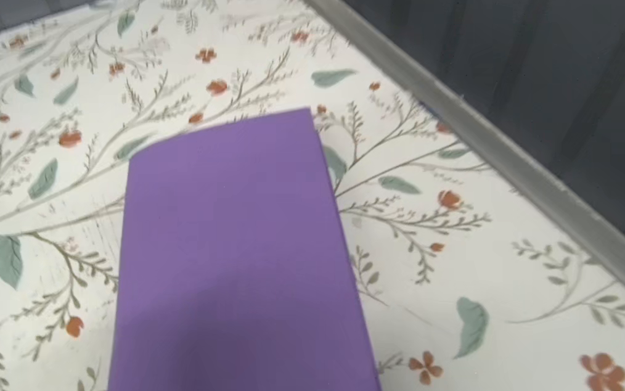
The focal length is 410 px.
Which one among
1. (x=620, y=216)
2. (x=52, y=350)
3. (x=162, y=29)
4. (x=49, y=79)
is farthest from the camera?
(x=162, y=29)

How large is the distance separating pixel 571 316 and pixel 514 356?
35 mm

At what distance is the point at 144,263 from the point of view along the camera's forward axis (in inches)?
6.87

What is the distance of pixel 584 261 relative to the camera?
22.2 cm

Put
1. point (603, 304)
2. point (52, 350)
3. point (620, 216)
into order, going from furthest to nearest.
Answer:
point (620, 216) → point (603, 304) → point (52, 350)

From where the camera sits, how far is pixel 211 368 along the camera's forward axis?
146 millimetres

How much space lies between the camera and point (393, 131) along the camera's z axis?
278mm

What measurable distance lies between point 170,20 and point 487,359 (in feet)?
1.125

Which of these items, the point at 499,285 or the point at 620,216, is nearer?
the point at 499,285

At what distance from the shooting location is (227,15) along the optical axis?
14.49 inches

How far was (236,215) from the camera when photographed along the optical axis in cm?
18.6

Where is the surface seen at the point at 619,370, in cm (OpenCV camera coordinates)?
(12.6, 6.8, 18.9)

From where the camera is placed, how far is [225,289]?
0.164 m

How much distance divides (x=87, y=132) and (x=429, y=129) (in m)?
0.230

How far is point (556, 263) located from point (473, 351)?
0.217ft

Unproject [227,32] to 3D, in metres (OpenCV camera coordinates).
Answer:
(-0.075, -0.128, 0.351)

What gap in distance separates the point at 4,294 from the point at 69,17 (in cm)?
27.4

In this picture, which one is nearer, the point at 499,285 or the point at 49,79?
the point at 499,285

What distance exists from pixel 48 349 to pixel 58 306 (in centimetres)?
2.1

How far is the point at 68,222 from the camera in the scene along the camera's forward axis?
0.739 ft

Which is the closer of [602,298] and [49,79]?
[602,298]

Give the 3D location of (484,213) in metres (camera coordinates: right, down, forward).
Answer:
(0.091, 0.009, 0.239)

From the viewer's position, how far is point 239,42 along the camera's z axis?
342 mm
